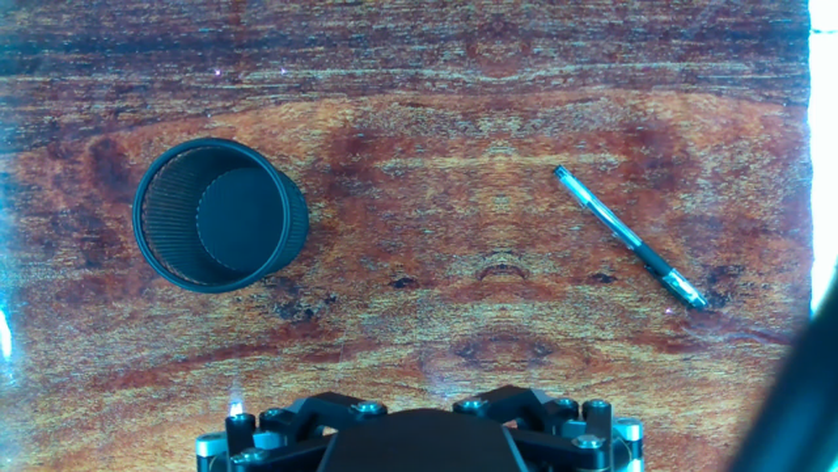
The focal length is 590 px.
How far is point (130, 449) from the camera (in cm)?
44.7
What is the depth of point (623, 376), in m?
0.453
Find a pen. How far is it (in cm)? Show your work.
Location: (668, 275)
Opposite edges: (556, 173), (702, 307)
Size in the image = √((702 − 556)² + (307 − 173)²) = 198 px
Real size ≈ 15.0 cm
Distance = focal length × real size ÷ size in the image = 590 × 15.0 ÷ 198 = 44.7 cm
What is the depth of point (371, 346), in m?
0.449
